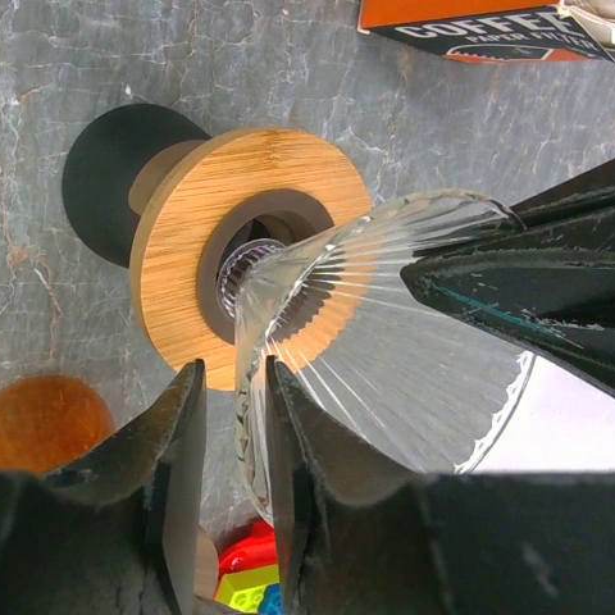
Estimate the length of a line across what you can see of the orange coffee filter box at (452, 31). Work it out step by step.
Physical span ~ 12.9 cm
Edges: (364, 31), (584, 31)
Apparent span = 584 - 364 = 220 px
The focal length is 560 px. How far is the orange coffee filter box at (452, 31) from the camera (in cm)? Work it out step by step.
Depth = focal length * physical span / apparent span = 560 * 12.9 / 220 = 32.8 cm
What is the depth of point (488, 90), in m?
0.433
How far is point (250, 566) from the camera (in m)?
0.463
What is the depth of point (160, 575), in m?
0.066
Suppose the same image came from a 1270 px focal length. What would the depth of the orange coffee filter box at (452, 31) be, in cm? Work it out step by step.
Depth = focal length * physical span / apparent span = 1270 * 12.9 / 220 = 74.5 cm
